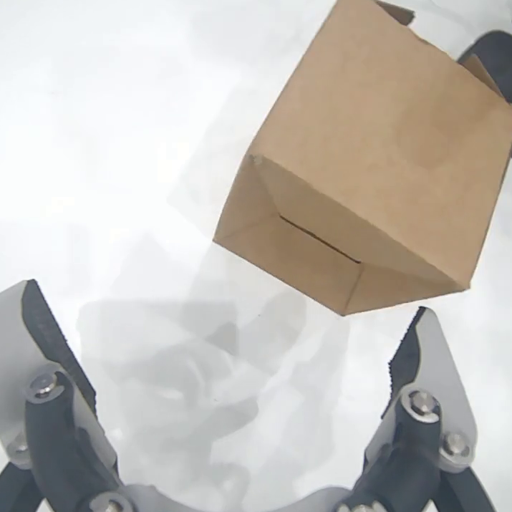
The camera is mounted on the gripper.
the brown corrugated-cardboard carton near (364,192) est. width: 0.080 meters.
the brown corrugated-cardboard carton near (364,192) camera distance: 0.103 meters.
